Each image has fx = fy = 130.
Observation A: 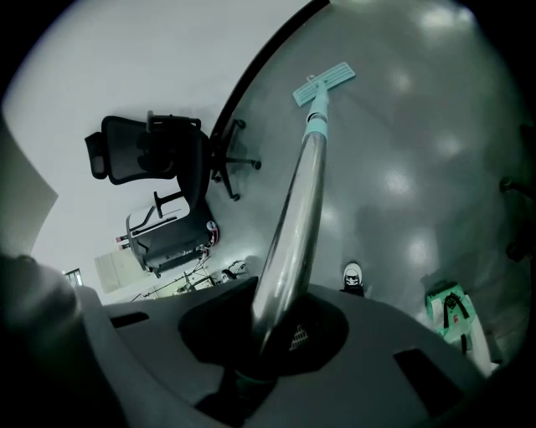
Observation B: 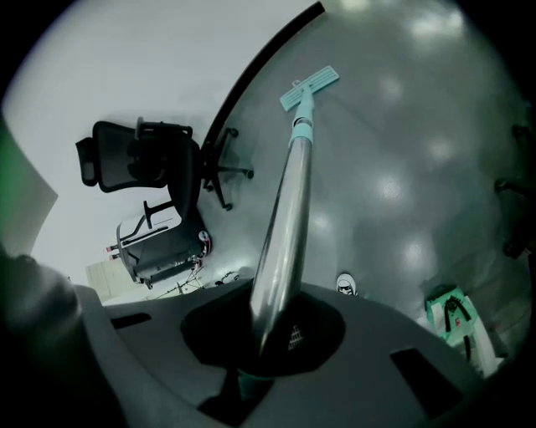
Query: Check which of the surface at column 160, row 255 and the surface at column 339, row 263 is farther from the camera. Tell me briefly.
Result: The surface at column 160, row 255, I'd say.
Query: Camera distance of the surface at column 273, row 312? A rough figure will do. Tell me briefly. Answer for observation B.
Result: Depth: 7 cm.
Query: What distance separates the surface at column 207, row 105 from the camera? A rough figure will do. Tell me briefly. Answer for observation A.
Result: Its depth is about 77 cm.
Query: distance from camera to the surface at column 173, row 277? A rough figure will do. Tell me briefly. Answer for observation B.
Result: 199 cm.
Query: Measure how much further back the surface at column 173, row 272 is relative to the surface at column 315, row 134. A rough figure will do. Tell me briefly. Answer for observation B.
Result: Depth difference is 122 cm.
